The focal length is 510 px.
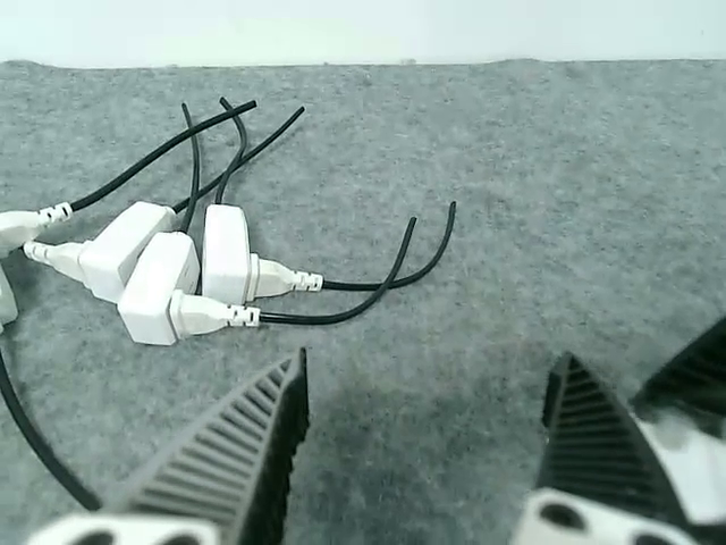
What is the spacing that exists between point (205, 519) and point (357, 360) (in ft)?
0.410

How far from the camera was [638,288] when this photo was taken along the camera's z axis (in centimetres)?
23.7

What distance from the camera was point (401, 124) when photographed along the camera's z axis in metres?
0.265

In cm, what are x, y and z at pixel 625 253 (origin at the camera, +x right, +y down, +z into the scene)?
(13.0, -0.9, 24.5)

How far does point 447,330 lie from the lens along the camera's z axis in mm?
213

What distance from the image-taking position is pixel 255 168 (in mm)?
248

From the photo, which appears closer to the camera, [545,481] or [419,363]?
[545,481]

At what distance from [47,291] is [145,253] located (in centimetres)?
4.5

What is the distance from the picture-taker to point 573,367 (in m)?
0.112

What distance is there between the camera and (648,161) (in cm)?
27.2

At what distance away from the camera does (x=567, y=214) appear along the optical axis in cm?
24.9

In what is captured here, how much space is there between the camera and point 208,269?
0.200 meters

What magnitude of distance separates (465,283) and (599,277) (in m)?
0.065

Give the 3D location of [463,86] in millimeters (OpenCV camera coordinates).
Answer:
(61, -101, 281)

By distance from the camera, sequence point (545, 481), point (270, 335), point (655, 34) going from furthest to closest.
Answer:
point (655, 34) > point (270, 335) > point (545, 481)

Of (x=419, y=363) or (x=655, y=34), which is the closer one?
(x=419, y=363)

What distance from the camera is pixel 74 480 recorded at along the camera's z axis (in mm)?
169

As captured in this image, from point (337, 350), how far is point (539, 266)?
0.102 m

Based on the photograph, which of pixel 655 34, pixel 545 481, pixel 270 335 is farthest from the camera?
pixel 655 34

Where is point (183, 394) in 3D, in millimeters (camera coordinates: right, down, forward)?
(-61, 44, 188)

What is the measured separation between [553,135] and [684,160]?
0.076 meters

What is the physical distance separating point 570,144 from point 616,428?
0.214m
